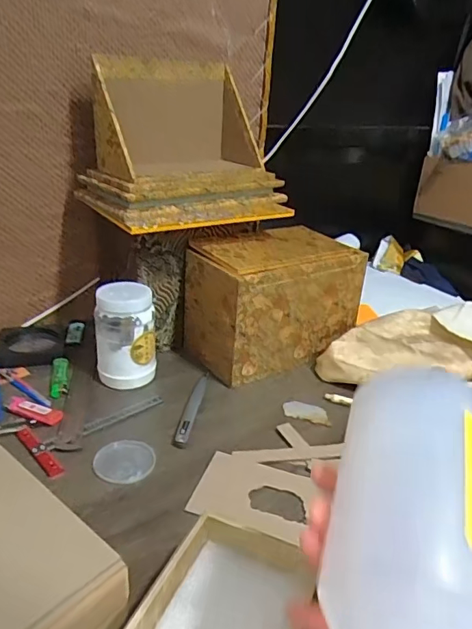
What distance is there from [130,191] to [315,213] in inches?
27.59

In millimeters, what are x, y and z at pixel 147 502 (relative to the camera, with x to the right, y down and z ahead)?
(-89, 188, 498)

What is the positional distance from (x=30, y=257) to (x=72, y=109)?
0.222 metres

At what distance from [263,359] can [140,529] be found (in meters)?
0.294

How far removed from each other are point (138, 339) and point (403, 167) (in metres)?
0.916

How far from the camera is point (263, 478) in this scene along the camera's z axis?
0.528 meters

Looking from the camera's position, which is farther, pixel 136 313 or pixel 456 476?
pixel 136 313

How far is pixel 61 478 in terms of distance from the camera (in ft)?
1.675

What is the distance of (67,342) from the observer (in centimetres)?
74.2

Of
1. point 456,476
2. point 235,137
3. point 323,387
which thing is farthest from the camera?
point 235,137

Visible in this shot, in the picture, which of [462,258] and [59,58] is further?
[462,258]

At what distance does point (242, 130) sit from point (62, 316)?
1.329ft

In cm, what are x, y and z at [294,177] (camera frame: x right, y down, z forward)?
(12.9, -30.3, 109.5)

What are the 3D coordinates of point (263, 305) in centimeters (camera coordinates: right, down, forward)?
(3.6, -1.2, 65.2)

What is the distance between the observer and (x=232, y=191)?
695 millimetres

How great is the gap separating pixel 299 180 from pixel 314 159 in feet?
0.186

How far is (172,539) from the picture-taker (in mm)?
457

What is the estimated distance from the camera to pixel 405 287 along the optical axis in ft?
3.593

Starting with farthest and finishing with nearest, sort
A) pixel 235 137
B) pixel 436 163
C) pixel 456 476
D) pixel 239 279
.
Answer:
pixel 436 163
pixel 235 137
pixel 239 279
pixel 456 476

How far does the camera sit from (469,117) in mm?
1229

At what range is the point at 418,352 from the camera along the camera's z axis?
0.709 metres

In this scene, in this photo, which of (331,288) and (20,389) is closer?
(20,389)

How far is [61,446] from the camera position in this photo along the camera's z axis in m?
0.551
